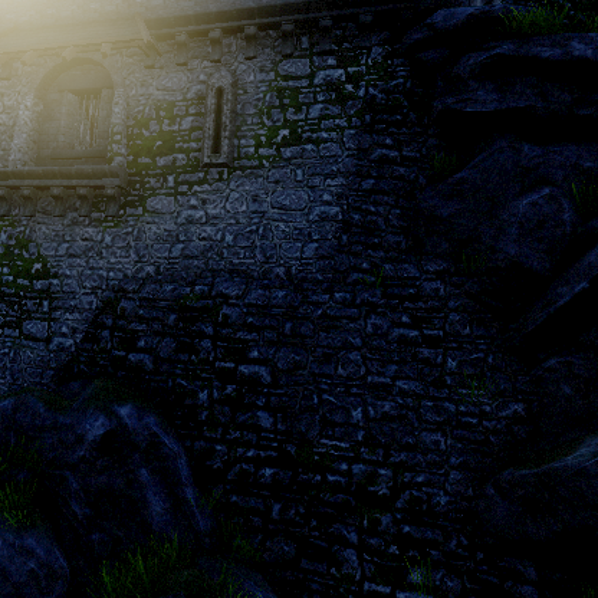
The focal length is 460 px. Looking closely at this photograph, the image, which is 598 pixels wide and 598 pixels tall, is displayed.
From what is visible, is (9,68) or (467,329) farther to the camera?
(9,68)

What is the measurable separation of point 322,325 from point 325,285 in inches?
39.5

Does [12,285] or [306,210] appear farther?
[12,285]

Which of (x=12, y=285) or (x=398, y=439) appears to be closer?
(x=398, y=439)

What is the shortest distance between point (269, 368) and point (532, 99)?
7.85 meters

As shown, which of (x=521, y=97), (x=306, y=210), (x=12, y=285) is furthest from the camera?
(x=12, y=285)

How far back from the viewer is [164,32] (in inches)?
461

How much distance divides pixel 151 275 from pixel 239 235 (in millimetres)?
2621

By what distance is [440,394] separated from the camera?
404 inches

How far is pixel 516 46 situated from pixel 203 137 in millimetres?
7364

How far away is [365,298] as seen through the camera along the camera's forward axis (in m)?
10.9

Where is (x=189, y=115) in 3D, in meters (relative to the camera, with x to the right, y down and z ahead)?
(-3.02, -5.05, 11.88)

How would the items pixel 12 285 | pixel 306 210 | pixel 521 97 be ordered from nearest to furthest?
pixel 521 97
pixel 306 210
pixel 12 285

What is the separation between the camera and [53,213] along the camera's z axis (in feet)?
39.6

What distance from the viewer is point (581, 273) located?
8887mm

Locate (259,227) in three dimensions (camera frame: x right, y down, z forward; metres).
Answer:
(-1.03, -1.83, 11.57)

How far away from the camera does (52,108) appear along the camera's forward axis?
42.3 ft

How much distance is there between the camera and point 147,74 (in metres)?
12.1

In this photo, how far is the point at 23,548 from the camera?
7935mm

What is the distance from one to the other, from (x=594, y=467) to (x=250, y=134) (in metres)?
9.54

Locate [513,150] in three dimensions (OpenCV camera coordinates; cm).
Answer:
(436, -310, 980)

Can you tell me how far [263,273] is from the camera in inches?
454

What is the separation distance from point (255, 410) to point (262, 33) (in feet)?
31.9
